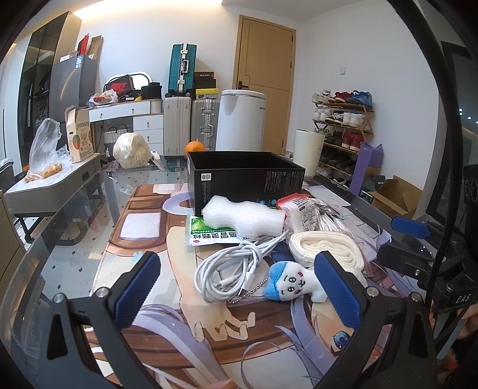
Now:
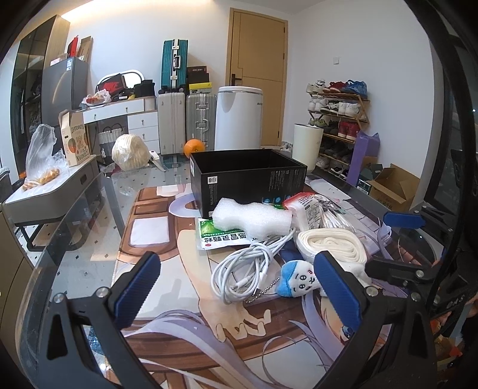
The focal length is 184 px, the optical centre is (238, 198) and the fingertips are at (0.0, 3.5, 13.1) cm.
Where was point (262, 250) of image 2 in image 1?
[251, 250]
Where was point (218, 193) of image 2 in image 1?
[212, 191]
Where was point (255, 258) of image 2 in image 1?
[243, 257]
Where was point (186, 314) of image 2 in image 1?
[166, 310]
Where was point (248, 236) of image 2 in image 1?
[239, 235]
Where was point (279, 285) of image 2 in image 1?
[266, 286]
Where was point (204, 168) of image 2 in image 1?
[199, 165]
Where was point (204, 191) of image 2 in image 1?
[197, 188]
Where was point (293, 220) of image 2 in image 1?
[286, 220]
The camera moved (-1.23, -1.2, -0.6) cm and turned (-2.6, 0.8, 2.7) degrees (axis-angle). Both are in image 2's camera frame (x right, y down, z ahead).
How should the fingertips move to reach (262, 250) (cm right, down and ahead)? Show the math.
In image 1: (251, 250)
Lens distortion: small
With the camera's turn undone = (251, 250) rotated by (2.6, -0.8, -2.7) degrees = (250, 240)
Parallax in x = 250 - 262 = -12 px
Pixels from centre = 250 - 238 = 12 px
Depth = (focal length · move right - pixels from centre · move ahead) / parallax = (184 · (-1.23) - 12 · (-0.6)) / (-12) = (-226.32 - (-7.2)) / (-12) = -219.12 / (-12) = 18.3 cm
Right of the camera ≈ 2.5 cm
Down from the camera ≈ 5.3 cm
Offset = (right, down, depth) - fingertips = (2.5, 5.3, 18.3) - (0.0, 3.5, 13.1) = (2.5, 1.8, 5.2) cm
Between the fingers? no
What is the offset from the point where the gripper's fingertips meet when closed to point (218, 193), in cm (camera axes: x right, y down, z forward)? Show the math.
In image 1: (212, 191)
Lens distortion: too large to triangulate
Depth by eye ≈ 25.0 cm
Right of the camera ≈ -2.6 cm
Down from the camera ≈ -0.8 cm
Offset = (right, down, depth) - fingertips = (-2.6, -0.8, 25.0) - (0.0, 3.5, 13.1) = (-2.6, -4.3, 11.9) cm
Between the fingers? no
